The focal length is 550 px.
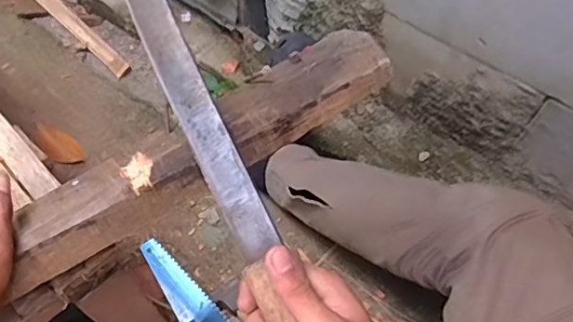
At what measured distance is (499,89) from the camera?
77.5 cm

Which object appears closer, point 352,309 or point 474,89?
point 352,309

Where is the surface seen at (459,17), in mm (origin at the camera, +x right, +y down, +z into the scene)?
(213, -178, 736)

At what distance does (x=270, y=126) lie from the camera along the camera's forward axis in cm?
42.5

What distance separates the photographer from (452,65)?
0.80 metres

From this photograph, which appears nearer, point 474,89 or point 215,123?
point 215,123

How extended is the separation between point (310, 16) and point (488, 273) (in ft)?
1.57

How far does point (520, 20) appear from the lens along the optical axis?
0.69m

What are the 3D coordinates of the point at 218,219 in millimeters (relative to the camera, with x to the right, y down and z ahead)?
(-118, 99, 913)

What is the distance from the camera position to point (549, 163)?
0.82m

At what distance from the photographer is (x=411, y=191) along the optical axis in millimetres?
688

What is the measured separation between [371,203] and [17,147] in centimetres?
42.9

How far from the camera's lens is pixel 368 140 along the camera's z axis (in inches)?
36.84

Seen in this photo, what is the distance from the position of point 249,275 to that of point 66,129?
76.6 cm

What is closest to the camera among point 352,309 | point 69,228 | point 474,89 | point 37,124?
point 352,309

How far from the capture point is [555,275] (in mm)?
542

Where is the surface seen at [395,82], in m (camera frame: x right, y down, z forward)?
(0.164, -0.118, 0.880)

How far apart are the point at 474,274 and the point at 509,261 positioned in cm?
3.7

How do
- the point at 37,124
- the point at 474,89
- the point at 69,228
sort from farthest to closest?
the point at 37,124 → the point at 474,89 → the point at 69,228

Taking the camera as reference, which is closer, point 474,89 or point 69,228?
point 69,228

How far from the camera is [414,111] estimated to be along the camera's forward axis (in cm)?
91.2

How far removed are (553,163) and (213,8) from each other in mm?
613

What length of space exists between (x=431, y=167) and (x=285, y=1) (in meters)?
0.35
